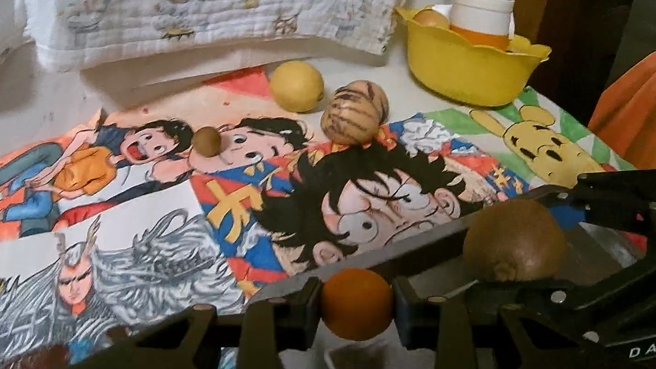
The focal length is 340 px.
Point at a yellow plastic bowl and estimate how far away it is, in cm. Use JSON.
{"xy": [477, 75], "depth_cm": 37.4}
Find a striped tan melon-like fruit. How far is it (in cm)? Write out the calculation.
Pixel: (349, 121)
Edge pixels: (325, 109), (377, 130)
Apparent span = sqrt((377 - 325)^2 + (130 - 109)^2) = 56 px
True span: about 5.1 cm
Distance = focal length * true span / apparent span = 340 * 5.1 / 56 = 31.0 cm
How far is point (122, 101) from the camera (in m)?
0.297
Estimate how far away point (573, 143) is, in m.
0.399
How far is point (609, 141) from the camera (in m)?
0.575
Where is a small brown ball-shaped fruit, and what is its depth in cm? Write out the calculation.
Pixel: (357, 300)
Edge pixels: (357, 268), (357, 341)
Apparent span = 341 - 268 = 73 px
True span: about 3.1 cm
Distance = focal length * true span / apparent span = 340 * 3.1 / 73 = 14.4 cm
